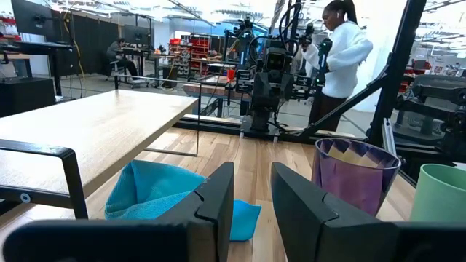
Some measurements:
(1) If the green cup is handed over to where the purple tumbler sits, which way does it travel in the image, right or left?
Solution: Left.
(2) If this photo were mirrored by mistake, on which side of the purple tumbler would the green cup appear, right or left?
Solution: Left.
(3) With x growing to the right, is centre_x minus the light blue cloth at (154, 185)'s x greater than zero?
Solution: Yes.
